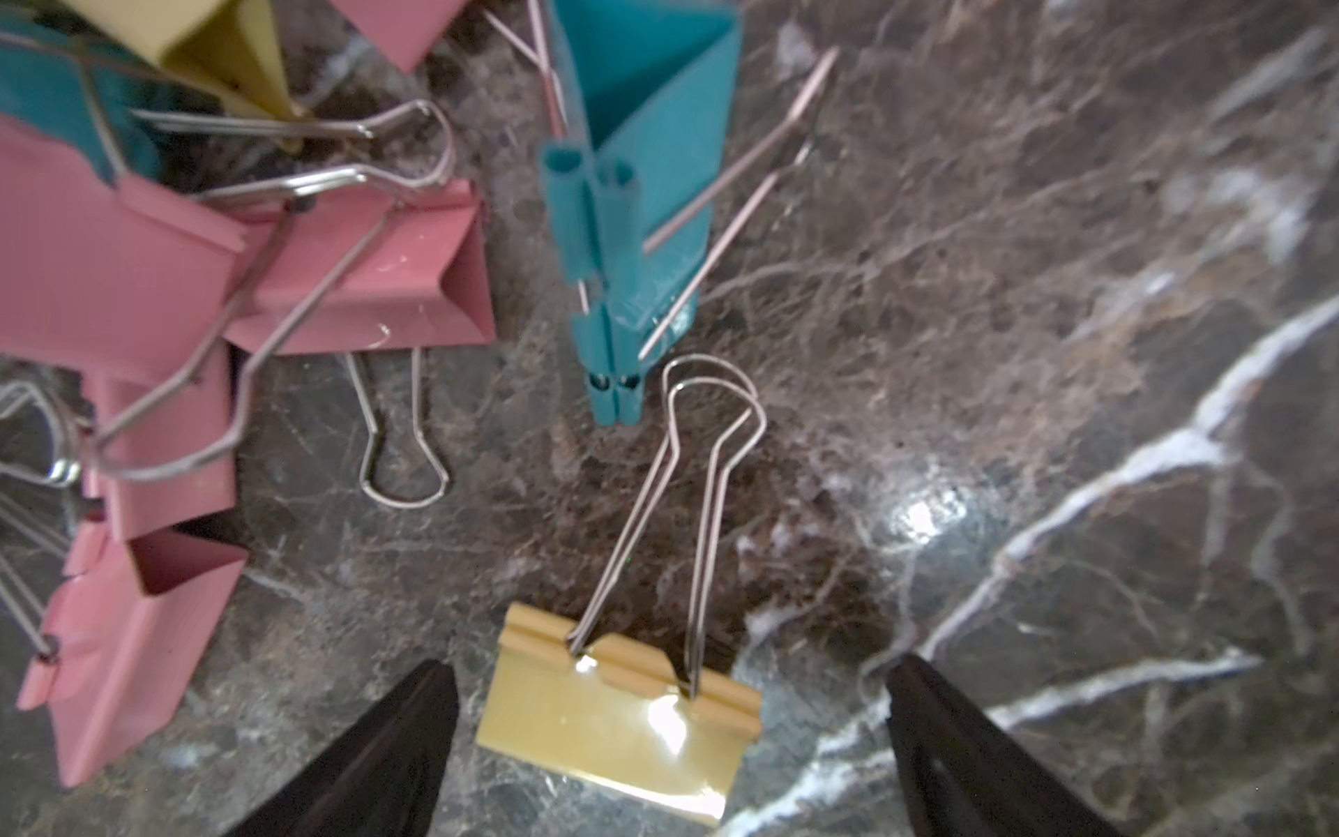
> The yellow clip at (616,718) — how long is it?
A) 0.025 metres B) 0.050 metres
B
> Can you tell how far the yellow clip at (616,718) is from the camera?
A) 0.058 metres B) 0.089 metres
B
